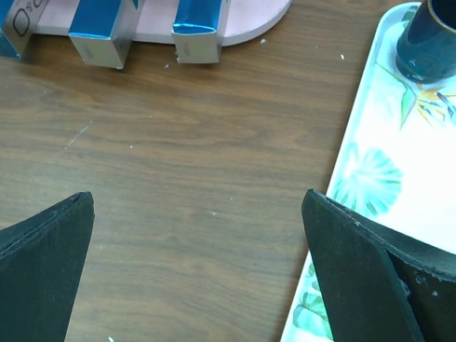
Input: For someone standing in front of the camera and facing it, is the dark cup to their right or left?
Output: left
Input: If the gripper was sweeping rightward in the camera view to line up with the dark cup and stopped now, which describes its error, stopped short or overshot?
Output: stopped short
